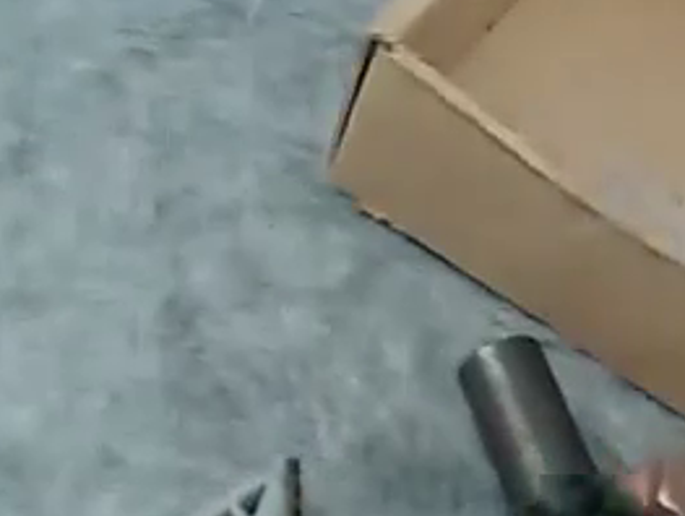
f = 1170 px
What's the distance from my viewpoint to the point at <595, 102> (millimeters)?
305 millimeters
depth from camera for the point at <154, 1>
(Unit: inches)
11.9 inches
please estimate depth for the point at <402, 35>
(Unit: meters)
0.239 meters
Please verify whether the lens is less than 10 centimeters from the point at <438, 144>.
nope
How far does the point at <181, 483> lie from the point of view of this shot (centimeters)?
21.3 centimeters
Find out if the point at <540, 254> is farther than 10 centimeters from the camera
yep
